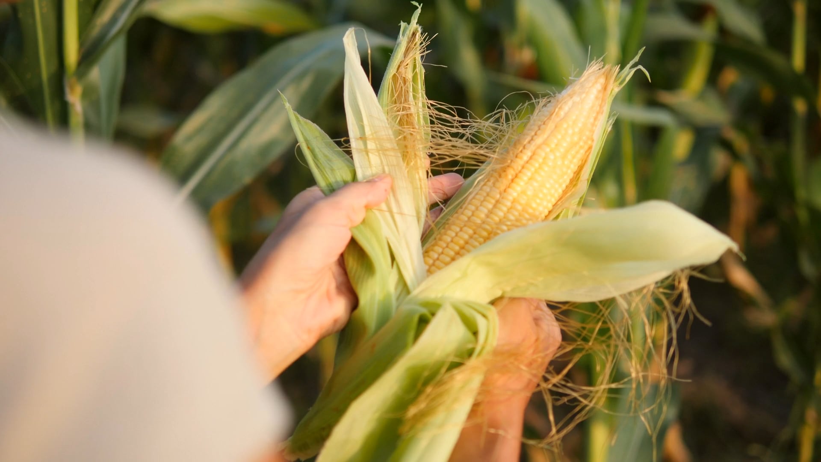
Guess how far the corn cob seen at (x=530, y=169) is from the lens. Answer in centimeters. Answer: 45.1 centimeters
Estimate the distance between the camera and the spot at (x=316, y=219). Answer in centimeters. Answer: 39.6 centimeters
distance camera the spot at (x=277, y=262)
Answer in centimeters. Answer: 38.5 centimeters
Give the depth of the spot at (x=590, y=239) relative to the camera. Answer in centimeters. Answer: 39.4 centimeters
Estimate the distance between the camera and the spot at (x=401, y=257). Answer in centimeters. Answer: 43.4 centimeters
